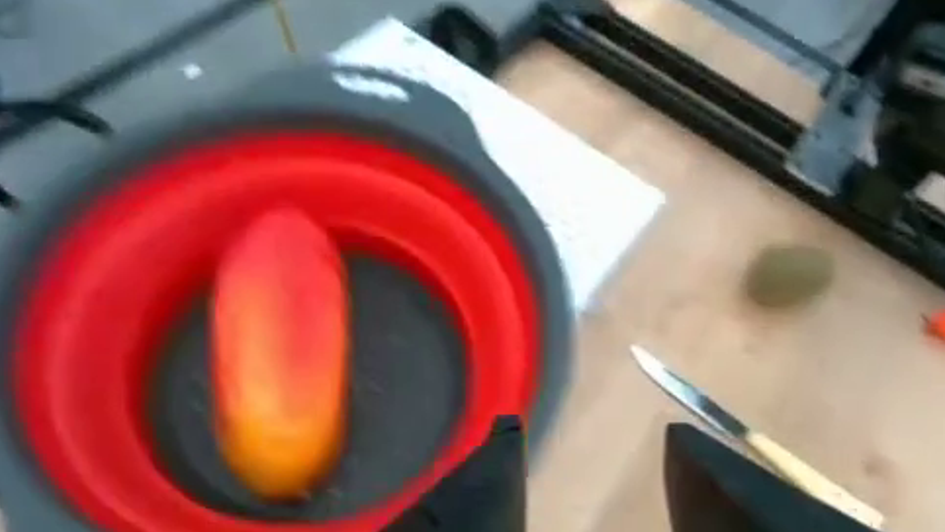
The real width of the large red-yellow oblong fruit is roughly 2 inches.
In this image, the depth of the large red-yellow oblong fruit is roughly 10 inches.
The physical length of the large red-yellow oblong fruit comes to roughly 5 inches.
